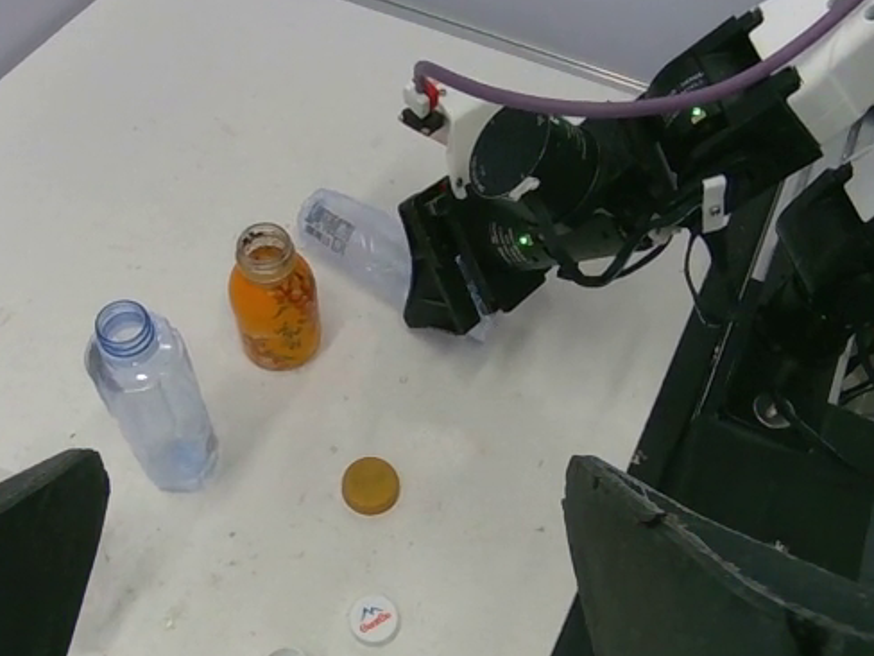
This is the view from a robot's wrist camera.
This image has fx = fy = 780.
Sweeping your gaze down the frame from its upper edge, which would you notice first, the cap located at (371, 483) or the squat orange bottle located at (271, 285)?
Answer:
the squat orange bottle
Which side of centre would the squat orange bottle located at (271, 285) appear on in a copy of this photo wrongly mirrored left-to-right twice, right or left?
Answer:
left
